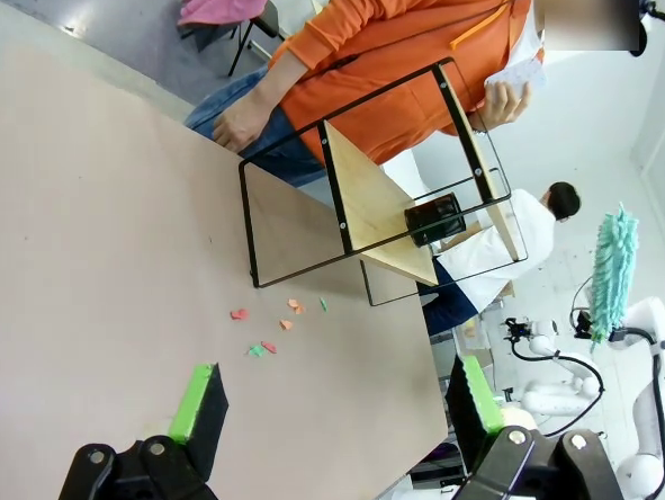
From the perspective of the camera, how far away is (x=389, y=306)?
103.0 cm

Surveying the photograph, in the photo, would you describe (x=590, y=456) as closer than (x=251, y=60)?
Yes

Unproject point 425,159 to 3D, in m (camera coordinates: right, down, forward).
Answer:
(0.638, -0.624, 2.691)

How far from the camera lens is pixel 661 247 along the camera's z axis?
2657 millimetres

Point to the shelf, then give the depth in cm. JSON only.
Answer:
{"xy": [371, 202], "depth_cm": 61.4}

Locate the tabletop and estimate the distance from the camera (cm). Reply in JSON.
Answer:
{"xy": [86, 274], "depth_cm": 33.1}

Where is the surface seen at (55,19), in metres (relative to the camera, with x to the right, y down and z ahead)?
(-1.125, -0.964, 1.199)

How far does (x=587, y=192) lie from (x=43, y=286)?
3.847 metres

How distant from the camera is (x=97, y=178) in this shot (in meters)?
0.378

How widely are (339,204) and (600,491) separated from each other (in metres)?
0.465

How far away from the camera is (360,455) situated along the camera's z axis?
2.085ft

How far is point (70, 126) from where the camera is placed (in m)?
0.360

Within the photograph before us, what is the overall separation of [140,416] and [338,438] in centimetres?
35.9

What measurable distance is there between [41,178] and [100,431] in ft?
0.785

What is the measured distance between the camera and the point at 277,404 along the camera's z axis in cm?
50.5

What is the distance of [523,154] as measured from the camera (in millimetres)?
2895

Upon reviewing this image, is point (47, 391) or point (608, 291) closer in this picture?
point (47, 391)

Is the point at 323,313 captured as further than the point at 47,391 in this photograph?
Yes

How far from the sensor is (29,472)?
0.209 m
